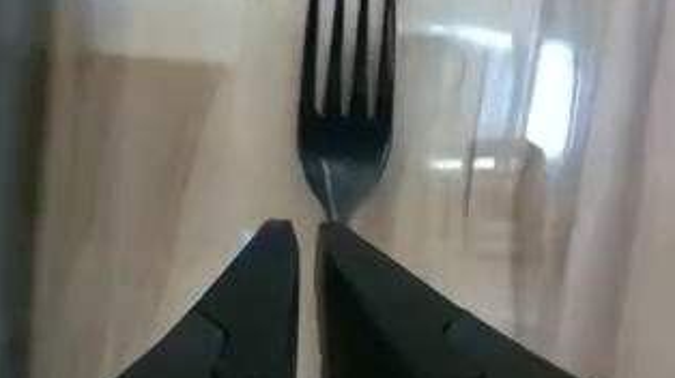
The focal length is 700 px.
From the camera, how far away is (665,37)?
18.0 cm

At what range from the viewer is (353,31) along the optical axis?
0.578ft

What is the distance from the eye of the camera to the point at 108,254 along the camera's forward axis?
185 millimetres

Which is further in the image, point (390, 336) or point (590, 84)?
point (590, 84)

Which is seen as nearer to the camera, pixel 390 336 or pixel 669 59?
pixel 390 336

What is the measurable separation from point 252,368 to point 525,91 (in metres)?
0.14

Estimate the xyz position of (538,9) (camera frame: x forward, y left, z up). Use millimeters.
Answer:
(178, -49, 45)

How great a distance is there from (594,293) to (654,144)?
40mm

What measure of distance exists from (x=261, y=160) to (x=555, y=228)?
0.251 ft

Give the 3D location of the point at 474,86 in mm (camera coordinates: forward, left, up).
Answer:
(181, -34, 26)

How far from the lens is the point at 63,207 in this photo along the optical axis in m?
0.18

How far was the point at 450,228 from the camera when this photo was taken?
0.608ft

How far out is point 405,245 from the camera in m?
0.19

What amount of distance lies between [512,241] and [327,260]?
4.10 inches

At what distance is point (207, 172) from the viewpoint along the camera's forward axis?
182 millimetres

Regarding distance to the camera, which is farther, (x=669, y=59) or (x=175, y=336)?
(x=669, y=59)

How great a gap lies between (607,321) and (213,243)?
0.10 meters

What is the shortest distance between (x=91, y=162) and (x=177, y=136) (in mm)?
25

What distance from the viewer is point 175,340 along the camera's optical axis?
0.222 feet

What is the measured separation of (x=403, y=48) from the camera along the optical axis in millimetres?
179

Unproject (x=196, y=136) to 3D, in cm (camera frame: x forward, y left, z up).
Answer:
(18.1, 3.7, 1.4)
